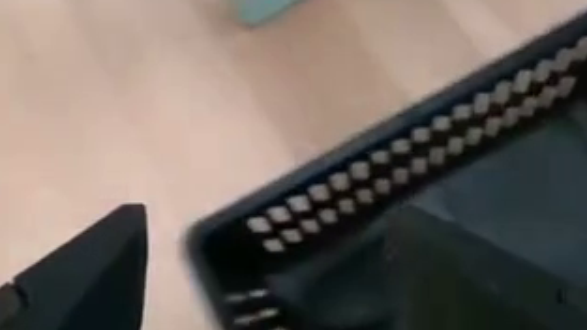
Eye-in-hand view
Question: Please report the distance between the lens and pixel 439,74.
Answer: 24 cm

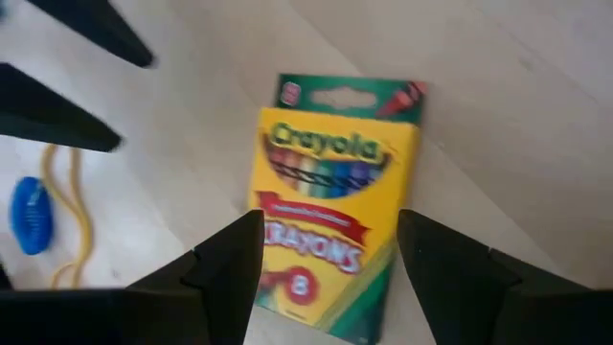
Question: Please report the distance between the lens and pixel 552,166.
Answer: 11 cm

